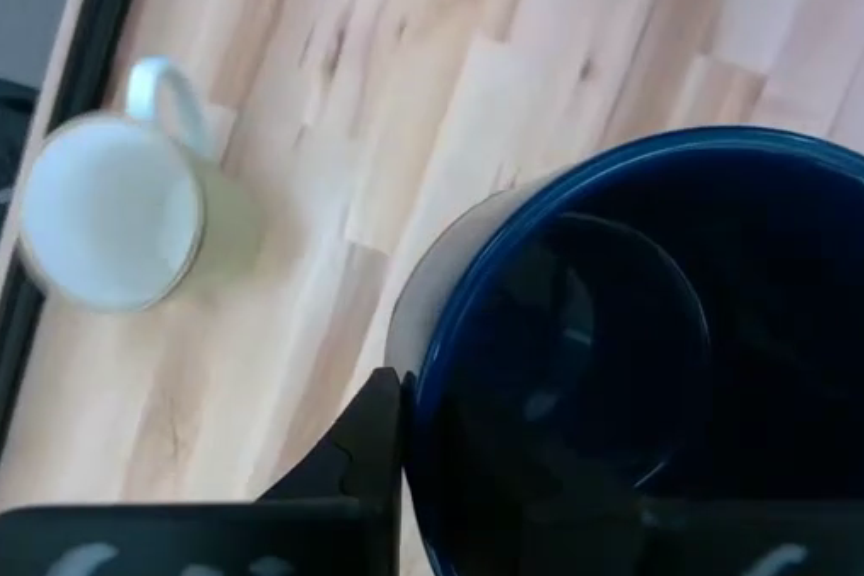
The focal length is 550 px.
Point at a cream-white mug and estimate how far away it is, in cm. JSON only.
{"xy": [138, 218], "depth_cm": 25.2}
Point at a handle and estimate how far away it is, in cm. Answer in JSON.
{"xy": [157, 72], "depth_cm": 27.0}
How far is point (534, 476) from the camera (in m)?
0.063
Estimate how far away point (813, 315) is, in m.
0.123
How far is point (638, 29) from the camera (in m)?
0.333
